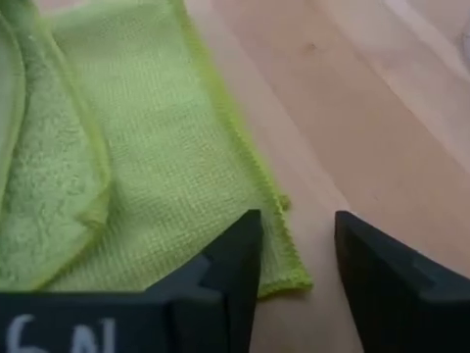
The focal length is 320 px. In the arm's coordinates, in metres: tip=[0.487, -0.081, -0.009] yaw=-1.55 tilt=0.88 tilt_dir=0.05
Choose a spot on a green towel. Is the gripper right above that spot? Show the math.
Green towel: at (191, 179)
Where the gripper would land: (303, 231)
Gap right in the picture ~ -0.039 m
Gap up in the picture ~ 0.018 m
Picture right, in the arm's axes = (cos(yaw), sin(yaw)) = (cos(-1.55), sin(-1.55)) = (0.021, -1.000)
Picture up, in the arm's axes = (-sin(yaw), cos(yaw)) = (1.000, 0.021)
Move = gap right * picture right + gap up * picture up = -0.039 * (0.021, -1.000) + 0.018 * (1.000, 0.021) = (0.017, 0.039) m
Goal = tip + move = (0.487, -0.081) + (0.017, 0.039) = (0.504, -0.042) m
Length of the move = sqrt(0.017**2 + 0.039**2) = 0.043 m
Lined up (within 0.02 m)? 0.043 >= 0.02, so no
